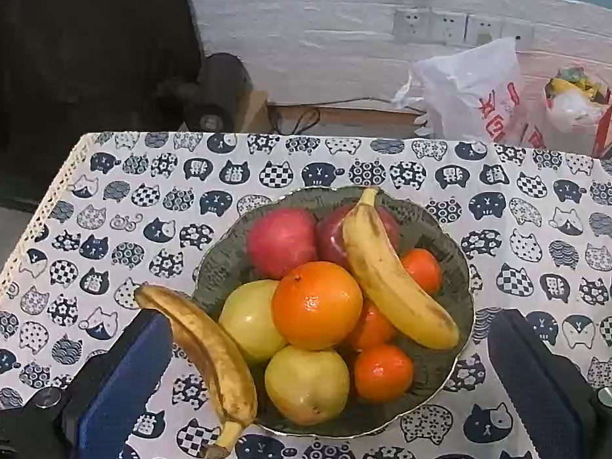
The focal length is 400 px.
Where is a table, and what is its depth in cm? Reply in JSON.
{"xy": [561, 215], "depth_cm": 41.1}
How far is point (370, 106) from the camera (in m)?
1.07
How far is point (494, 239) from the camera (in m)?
0.38
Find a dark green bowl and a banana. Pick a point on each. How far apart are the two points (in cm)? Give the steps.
Dark green bowl: pixel (226, 258), depth ≈ 38.2 cm
Banana: pixel (397, 281), depth ≈ 29.1 cm
Gap in the image plane ≈ 15.0 cm
Depth gap = 38.2 - 29.1 = 9.1 cm
Straight-line distance = √(gap in the image plane² + depth gap²) = √(15.0² + 9.1²) = 17.5 cm
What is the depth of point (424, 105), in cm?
86.5
